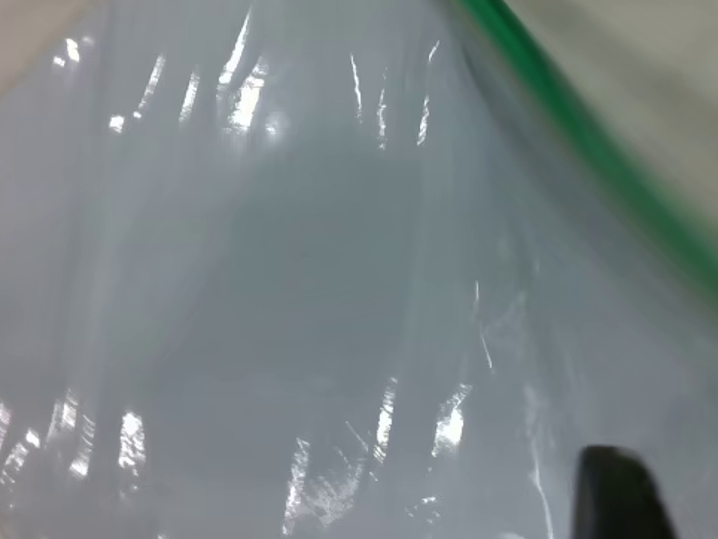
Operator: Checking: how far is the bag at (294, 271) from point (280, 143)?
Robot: 4.3 cm or so.
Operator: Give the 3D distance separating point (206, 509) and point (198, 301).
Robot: Roughly 6.5 cm in a straight line.
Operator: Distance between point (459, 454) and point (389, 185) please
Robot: Best guess: 8.4 cm.
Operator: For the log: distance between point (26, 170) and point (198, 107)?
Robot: roughly 7.1 cm
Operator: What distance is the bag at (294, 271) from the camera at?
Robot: It's 28.6 cm away.
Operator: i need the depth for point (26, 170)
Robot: Roughly 33.0 cm.
